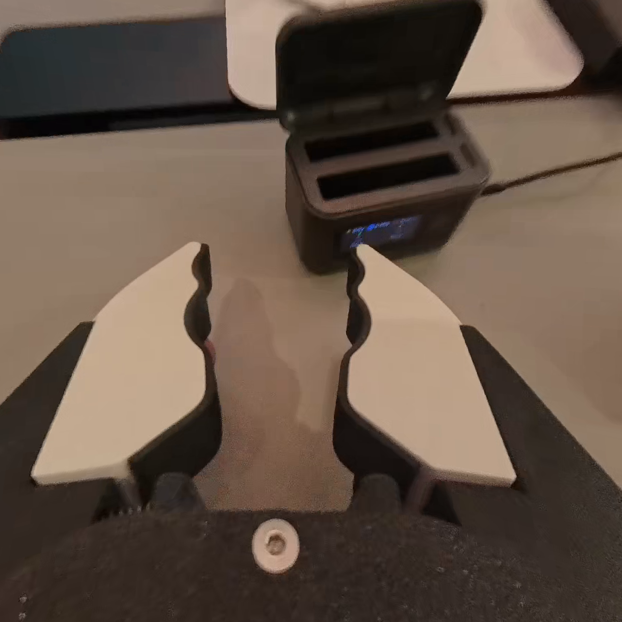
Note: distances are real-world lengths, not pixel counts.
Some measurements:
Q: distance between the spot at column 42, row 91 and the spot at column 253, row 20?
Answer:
5.9 in.
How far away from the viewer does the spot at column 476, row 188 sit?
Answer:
5.9 in.
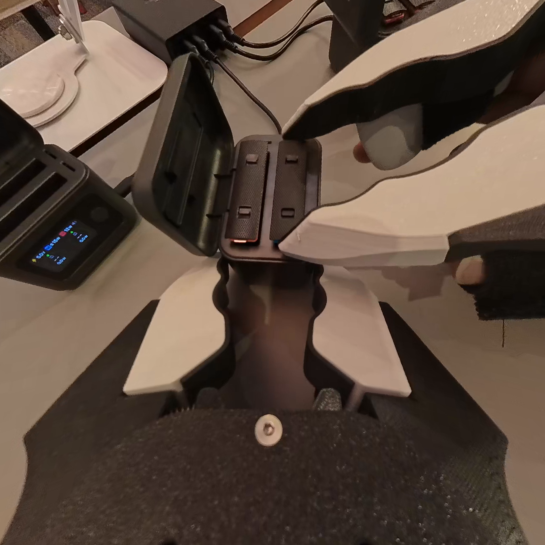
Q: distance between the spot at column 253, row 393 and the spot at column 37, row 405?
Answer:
5.2 in.
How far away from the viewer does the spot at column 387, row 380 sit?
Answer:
2.5 in.
